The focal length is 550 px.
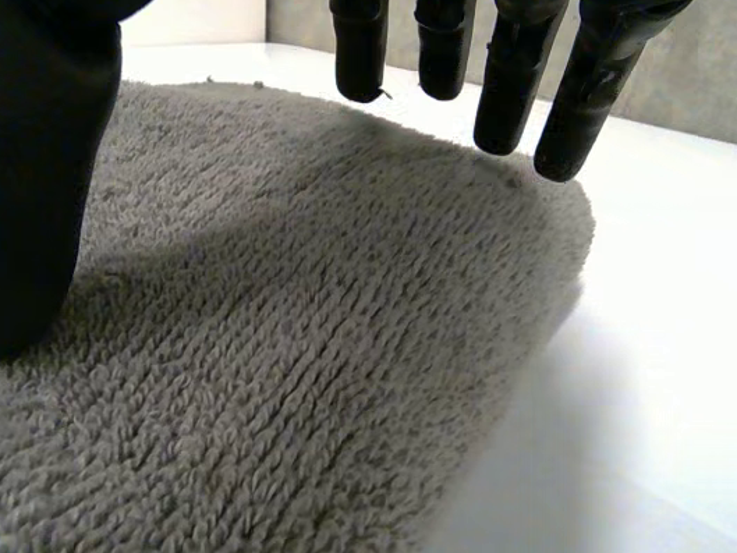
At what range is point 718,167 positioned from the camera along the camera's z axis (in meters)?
0.481

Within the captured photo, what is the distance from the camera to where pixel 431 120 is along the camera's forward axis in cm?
52.4

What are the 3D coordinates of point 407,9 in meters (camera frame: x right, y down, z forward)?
(0.052, -0.360, 0.749)

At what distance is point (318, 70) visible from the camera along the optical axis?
0.698m

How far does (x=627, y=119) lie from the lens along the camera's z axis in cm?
62.4

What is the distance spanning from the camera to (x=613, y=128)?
0.567 metres

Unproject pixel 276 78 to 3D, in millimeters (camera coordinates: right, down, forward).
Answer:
(-106, -227, 628)

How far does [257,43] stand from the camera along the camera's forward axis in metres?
0.869

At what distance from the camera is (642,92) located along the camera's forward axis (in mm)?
609

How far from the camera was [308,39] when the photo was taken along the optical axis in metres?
0.873

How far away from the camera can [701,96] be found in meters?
0.578

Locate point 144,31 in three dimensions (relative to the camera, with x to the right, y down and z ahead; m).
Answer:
(-0.308, -0.337, 0.740)

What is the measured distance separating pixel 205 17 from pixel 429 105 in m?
0.430
